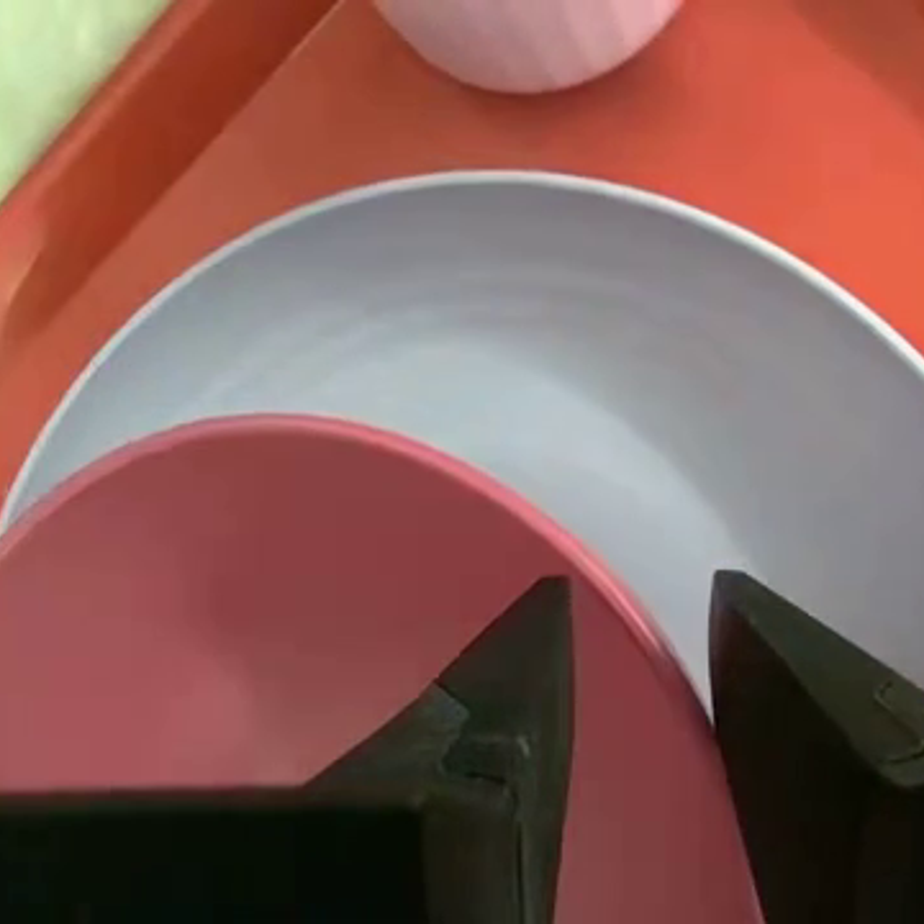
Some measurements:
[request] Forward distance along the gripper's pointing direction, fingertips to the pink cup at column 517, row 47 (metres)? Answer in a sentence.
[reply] The approach depth from the fingertips to the pink cup at column 517, row 47 is about 0.099 metres.
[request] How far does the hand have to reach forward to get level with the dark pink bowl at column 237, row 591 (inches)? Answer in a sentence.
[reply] Along where the gripper points, the separation between its tips and the dark pink bowl at column 237, row 591 is 1.2 inches.
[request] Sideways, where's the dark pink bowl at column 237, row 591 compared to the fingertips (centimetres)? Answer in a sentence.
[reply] The TCP must translate sideways to align with the dark pink bowl at column 237, row 591, by 6.6 centimetres left.
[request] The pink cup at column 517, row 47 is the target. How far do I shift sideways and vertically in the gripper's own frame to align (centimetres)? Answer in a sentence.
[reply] To line the gripper up with the pink cup at column 517, row 47 in its own frame, it should move 1.9 centimetres left and 7.7 centimetres up.
